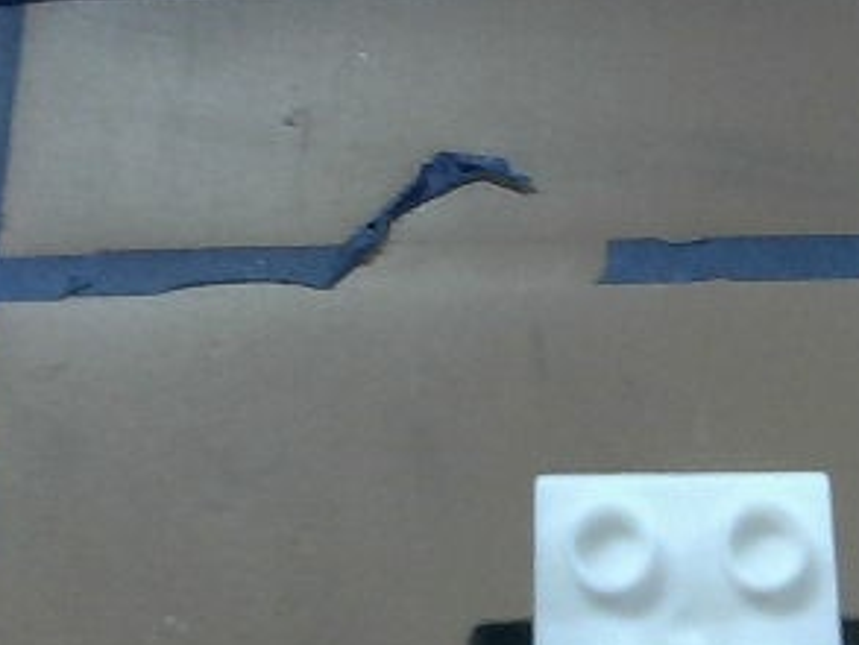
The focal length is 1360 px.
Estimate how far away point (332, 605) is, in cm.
26.6
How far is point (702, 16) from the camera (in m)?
0.312
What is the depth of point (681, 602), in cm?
14.7
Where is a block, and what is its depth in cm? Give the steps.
Location: (687, 605)
Edges: (534, 635), (838, 631)
Apparent size = sqrt((838 - 534)**2 + (635 - 631)**2) = 304 px
True size ~ 3.3 cm
Distance from the camera = focal length * true size / apparent size = 1360 * 3.3 / 304 = 14.8 cm
